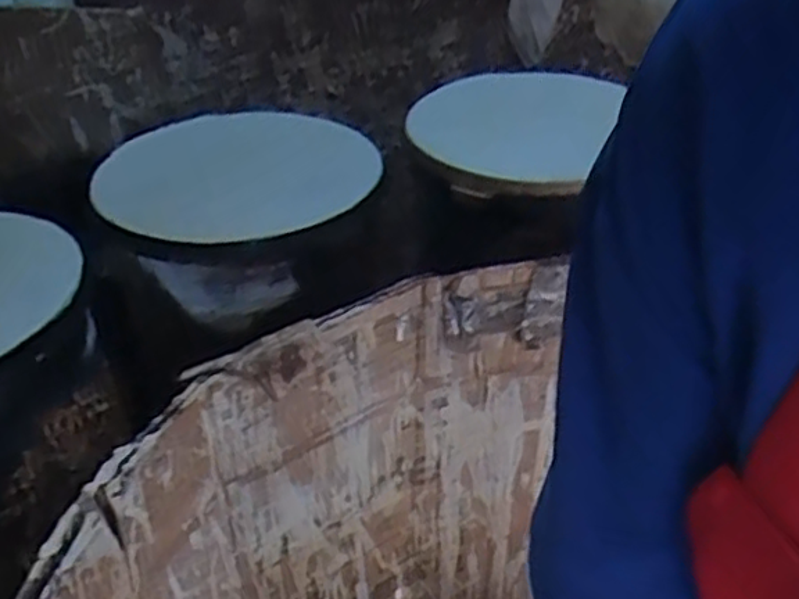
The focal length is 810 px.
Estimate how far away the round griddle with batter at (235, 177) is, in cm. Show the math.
Endpoints: (88, 197), (384, 170)
Actual size ≈ 40.9 cm
Size in pixels = sqrt((384 - 88)^2 + (197 - 170)^2) = 297 px
Distance = focal length * actual size / size in pixels = 810 * 40.9 / 297 = 111.5 cm
